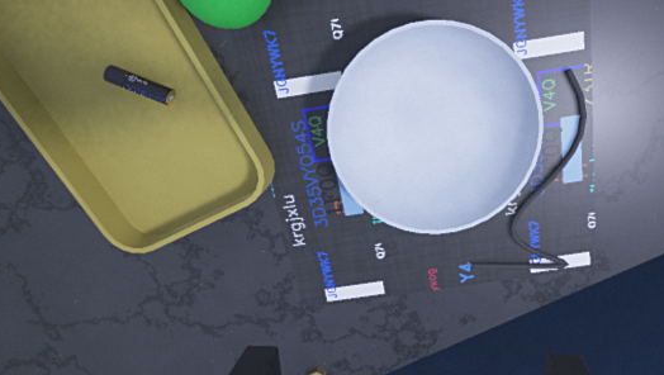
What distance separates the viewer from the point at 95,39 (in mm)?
378

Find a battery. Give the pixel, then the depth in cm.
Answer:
[138,85], 36.9 cm

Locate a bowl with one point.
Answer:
[435, 127]

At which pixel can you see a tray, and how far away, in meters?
(60, 51), 0.386 meters

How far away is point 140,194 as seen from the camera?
1.366ft

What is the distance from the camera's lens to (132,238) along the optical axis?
1.363 feet

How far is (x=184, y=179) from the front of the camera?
0.40m

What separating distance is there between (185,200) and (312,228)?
11.5 cm

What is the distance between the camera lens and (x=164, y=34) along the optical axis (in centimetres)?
36.7

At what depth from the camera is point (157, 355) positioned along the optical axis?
47.7 cm

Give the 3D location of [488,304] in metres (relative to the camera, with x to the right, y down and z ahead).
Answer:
(0.158, 0.117, 0.399)

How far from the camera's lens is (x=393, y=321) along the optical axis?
422 millimetres

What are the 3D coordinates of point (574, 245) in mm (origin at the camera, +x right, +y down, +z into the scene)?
(231, 55, 365)

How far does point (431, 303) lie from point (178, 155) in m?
0.27

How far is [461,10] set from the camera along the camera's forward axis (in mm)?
321
